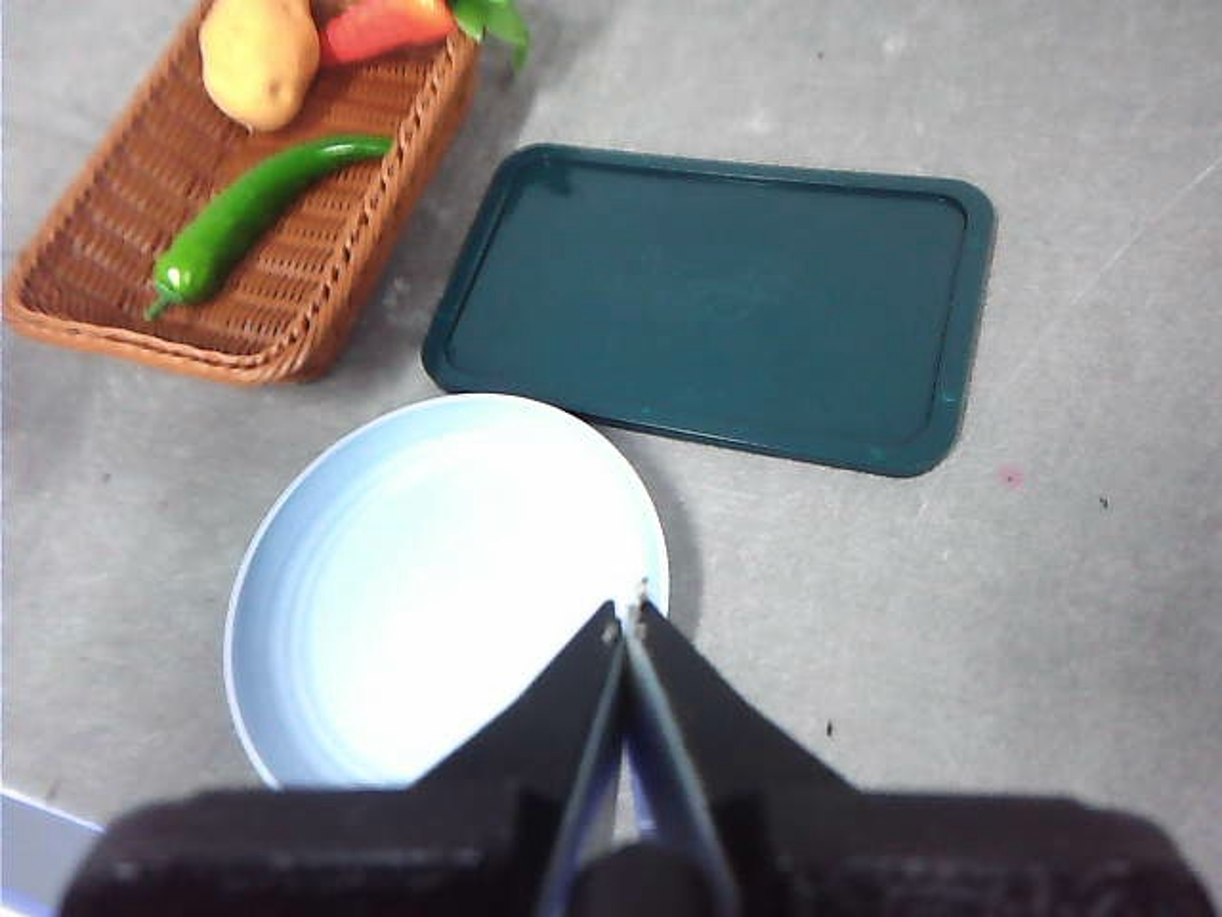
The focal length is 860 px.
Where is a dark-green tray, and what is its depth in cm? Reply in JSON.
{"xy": [716, 308], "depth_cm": 43.0}
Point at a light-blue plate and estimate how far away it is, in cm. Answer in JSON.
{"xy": [392, 633], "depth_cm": 39.4}
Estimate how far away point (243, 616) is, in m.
0.387
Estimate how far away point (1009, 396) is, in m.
0.387
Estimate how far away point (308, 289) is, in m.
0.473
